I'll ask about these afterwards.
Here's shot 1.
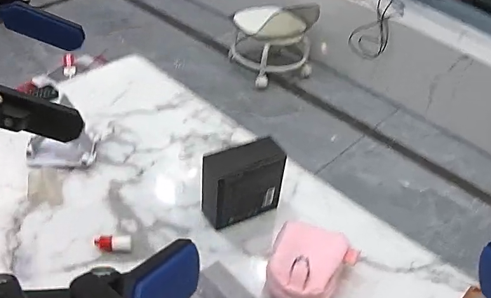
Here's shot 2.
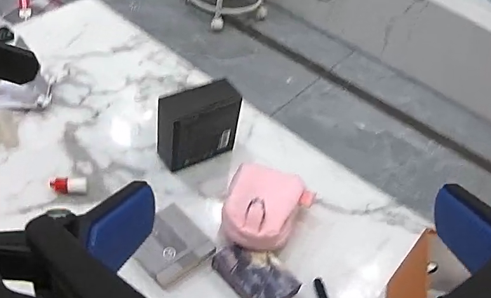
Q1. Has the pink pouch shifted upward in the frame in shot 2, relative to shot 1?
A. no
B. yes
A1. B

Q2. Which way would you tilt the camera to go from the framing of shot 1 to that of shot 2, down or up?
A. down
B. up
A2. A

